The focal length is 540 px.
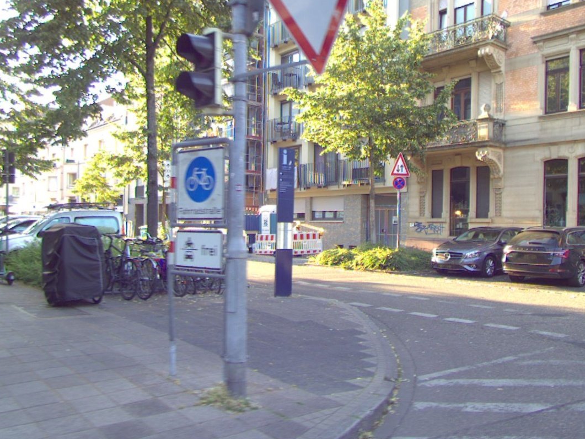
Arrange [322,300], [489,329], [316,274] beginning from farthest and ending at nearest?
1. [316,274]
2. [322,300]
3. [489,329]

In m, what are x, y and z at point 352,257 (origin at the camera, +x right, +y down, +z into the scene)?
(2.02, 1.23, 18.57)

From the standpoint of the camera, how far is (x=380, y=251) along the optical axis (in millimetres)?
17707

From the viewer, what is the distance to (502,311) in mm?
9624

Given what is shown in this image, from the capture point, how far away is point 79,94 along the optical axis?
1212cm

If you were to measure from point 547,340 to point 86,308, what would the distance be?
656 cm

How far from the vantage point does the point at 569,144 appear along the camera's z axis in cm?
2010

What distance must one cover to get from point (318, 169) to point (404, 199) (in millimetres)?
6573

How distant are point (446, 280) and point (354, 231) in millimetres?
12931

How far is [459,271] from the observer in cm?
1709

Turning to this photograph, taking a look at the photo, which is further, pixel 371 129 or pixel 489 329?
pixel 371 129

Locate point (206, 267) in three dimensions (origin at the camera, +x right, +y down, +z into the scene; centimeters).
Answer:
(-72, 38, 448)

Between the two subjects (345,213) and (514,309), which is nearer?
(514,309)

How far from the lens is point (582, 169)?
65.5 feet

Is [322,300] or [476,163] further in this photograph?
[476,163]

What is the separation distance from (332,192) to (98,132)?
3274 cm

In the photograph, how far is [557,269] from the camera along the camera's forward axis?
545 inches

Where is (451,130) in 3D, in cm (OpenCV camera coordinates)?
(643, -345, 2236)

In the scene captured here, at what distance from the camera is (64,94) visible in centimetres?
1175

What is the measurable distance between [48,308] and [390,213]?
20.6m

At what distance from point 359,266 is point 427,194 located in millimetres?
8007

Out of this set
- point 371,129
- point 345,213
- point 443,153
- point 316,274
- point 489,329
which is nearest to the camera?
point 489,329

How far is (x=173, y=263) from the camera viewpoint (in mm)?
4717
